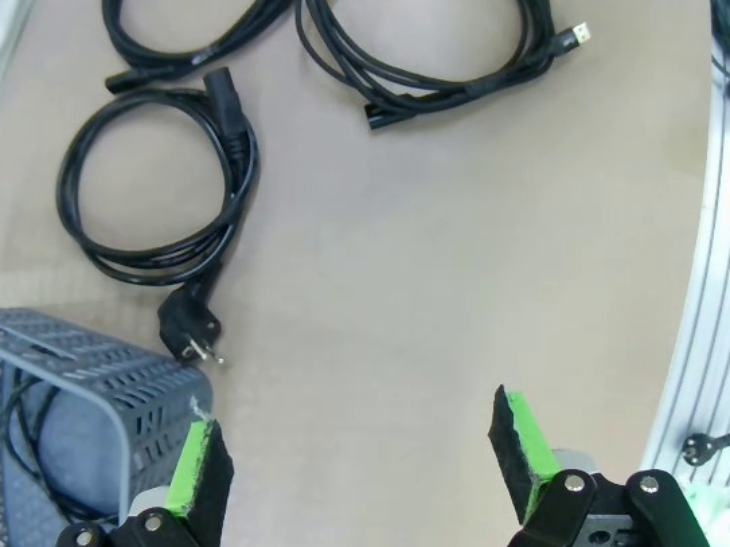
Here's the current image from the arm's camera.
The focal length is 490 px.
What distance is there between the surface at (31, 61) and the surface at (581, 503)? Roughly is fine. approx. 0.49 meters
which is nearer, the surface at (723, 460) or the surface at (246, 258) the surface at (246, 258)
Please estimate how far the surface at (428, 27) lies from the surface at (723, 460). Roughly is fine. approx. 0.53 meters
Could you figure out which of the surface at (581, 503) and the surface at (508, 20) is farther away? the surface at (508, 20)
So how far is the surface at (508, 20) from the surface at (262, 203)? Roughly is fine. approx. 0.21 meters
